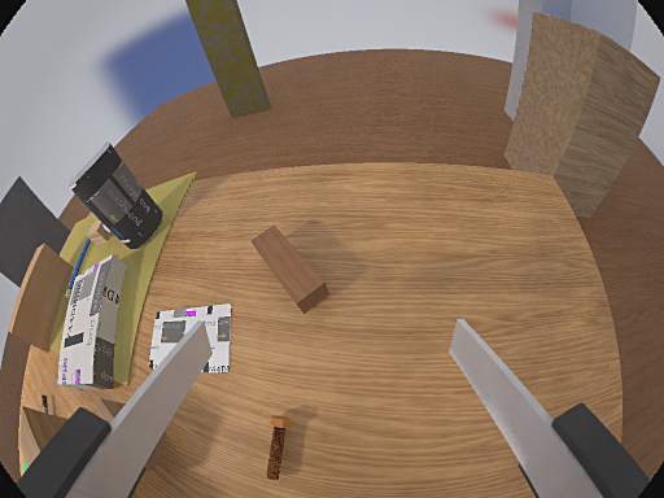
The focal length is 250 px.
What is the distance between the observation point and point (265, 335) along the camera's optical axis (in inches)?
6.24

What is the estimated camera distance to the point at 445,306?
0.149 meters

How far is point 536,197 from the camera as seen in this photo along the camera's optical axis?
18.6 cm

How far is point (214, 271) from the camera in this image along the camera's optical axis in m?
0.197

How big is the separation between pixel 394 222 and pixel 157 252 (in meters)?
0.246

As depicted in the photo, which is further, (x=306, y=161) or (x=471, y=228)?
(x=306, y=161)

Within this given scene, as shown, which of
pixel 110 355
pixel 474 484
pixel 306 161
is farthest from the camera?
pixel 306 161

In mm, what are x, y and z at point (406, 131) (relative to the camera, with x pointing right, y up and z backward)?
(457, 719, -1338)

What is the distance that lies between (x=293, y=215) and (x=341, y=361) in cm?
13.2

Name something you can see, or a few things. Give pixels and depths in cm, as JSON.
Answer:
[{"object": "pencil", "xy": [77, 267], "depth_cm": 23.9}, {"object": "can", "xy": [116, 197], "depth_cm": 17.9}, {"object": "card", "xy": [180, 322], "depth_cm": 17.2}, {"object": "bolt", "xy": [276, 445], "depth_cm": 10.7}, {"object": "block", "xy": [291, 269], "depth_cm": 16.3}, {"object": "box", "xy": [91, 327], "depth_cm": 14.9}]

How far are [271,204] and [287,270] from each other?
0.095m

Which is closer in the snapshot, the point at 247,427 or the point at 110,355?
the point at 247,427

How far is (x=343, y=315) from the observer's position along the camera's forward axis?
0.521ft

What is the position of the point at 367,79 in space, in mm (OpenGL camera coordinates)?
(355, 1685, -2022)

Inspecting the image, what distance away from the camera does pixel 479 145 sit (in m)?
1.182

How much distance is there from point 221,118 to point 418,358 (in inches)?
103.78

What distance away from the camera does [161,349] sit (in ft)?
0.523

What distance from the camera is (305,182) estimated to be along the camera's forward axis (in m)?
0.243
